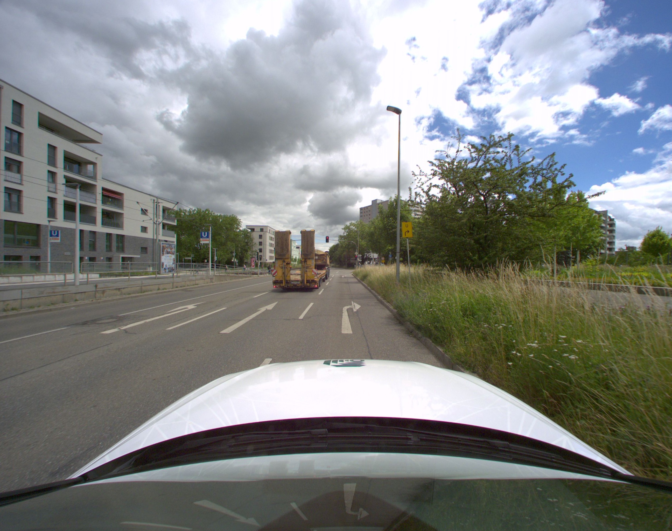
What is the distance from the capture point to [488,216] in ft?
31.2

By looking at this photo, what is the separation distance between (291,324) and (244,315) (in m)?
2.02

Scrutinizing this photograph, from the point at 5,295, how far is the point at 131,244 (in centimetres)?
3803

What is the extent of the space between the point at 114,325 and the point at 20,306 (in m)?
4.73

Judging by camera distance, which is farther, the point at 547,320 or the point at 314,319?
the point at 314,319

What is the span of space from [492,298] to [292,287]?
11.0m

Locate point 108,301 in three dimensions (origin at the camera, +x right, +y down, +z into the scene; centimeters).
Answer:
(-990, 157, 1073)

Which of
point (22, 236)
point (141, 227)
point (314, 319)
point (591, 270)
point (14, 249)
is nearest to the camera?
point (314, 319)

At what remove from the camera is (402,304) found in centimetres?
629

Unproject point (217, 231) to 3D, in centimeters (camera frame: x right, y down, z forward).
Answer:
(-3585, -931, 7345)

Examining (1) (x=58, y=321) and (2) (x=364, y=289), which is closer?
(1) (x=58, y=321)

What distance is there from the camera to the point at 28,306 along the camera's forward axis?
330 inches

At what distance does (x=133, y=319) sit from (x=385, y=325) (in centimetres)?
720

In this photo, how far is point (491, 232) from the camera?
10.2 meters

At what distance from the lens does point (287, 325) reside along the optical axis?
6.52 m

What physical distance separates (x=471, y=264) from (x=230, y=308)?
972cm

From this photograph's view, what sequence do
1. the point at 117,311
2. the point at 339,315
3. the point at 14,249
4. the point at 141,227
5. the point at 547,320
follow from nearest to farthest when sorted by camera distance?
the point at 547,320 < the point at 339,315 < the point at 117,311 < the point at 14,249 < the point at 141,227

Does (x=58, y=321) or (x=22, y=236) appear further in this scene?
(x=22, y=236)

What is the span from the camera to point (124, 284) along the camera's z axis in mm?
11996

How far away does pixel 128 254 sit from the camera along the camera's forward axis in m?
38.2

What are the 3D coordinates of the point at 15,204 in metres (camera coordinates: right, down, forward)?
(-32.42, -5.83, 25.08)

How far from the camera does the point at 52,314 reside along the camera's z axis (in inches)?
324

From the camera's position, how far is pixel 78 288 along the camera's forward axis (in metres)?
9.97
